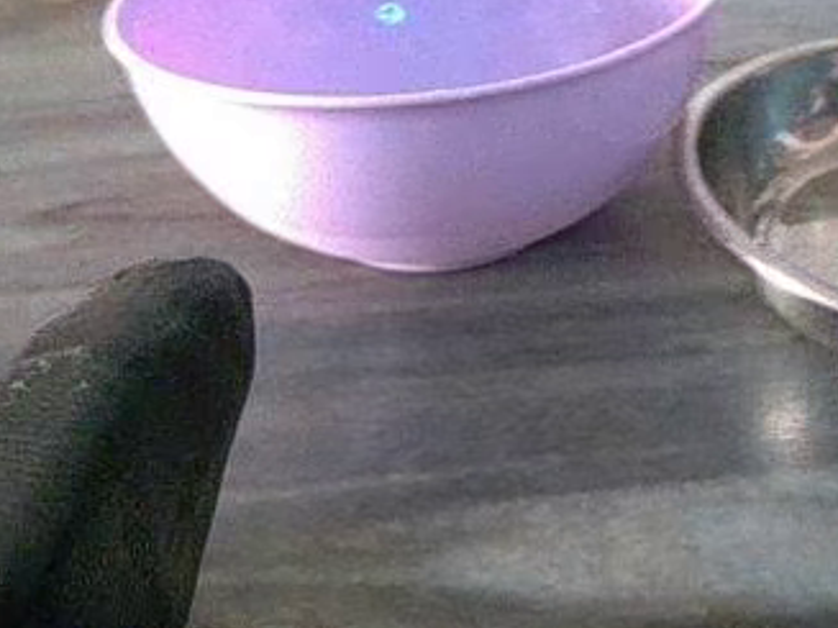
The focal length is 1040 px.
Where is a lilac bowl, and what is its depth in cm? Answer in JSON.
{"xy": [559, 37], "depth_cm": 27.9}
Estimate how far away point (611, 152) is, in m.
0.212
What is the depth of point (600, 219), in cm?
25.8
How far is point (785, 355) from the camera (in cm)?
21.4
